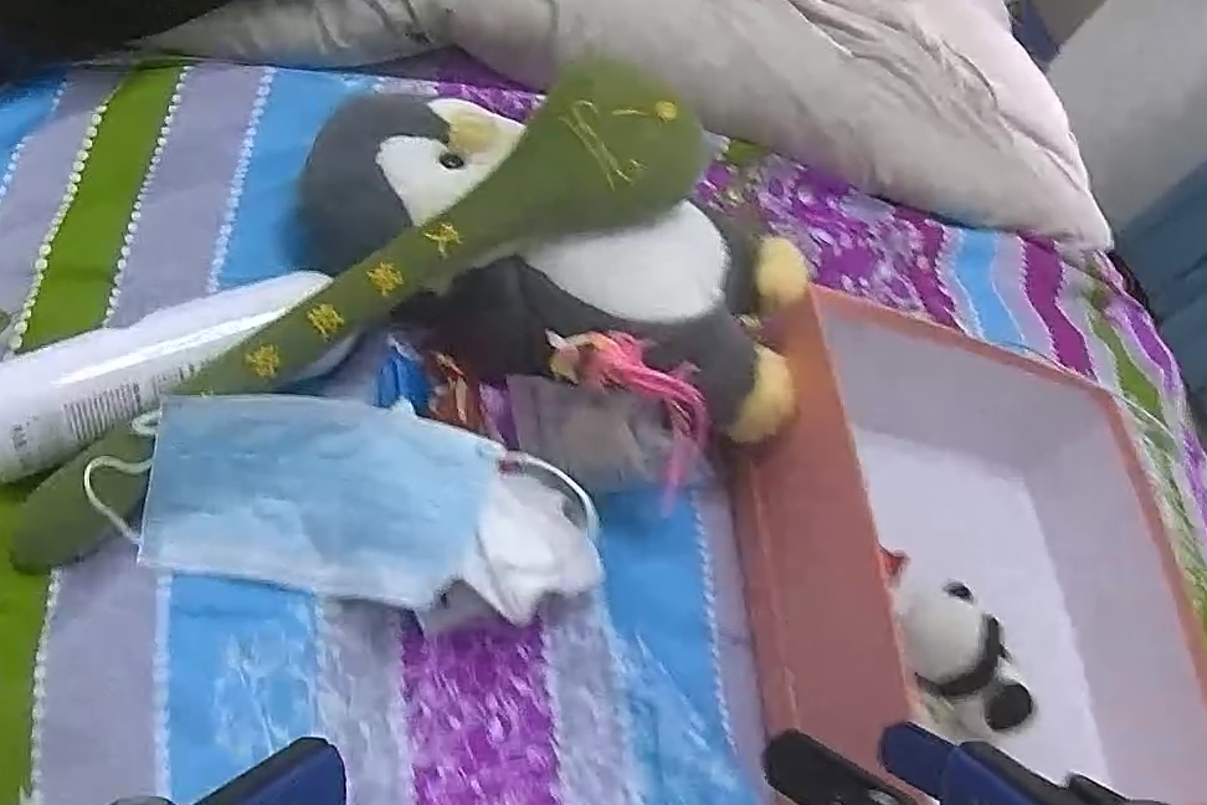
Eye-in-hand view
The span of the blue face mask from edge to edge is ten centimetres.
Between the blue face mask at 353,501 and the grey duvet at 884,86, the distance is seventy-five centimetres.
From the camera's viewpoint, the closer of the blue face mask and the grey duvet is the blue face mask.
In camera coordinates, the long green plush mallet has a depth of forty-nine centimetres.
